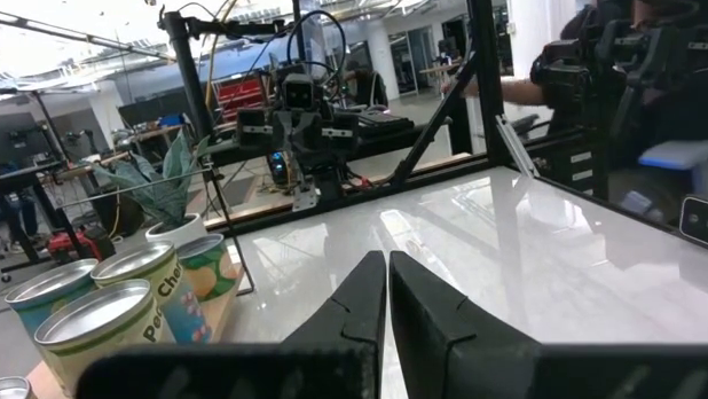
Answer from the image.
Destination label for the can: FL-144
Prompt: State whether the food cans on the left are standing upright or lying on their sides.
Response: Standing upright

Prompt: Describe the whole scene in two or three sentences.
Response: A black gripper points out over a glossy white tabletop in a busy indoor workspace. Labelled food cans and a potted plant stand on the left, and black robotic equipment is mounted on a frame at the far side of the table. A person is partly visible on the right, with more desks and equipment in the background.

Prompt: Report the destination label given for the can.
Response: FL-144

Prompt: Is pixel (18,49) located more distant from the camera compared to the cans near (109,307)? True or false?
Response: true

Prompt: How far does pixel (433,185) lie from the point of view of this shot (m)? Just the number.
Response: 0.75

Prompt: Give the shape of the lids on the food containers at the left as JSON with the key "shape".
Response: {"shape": "round"}

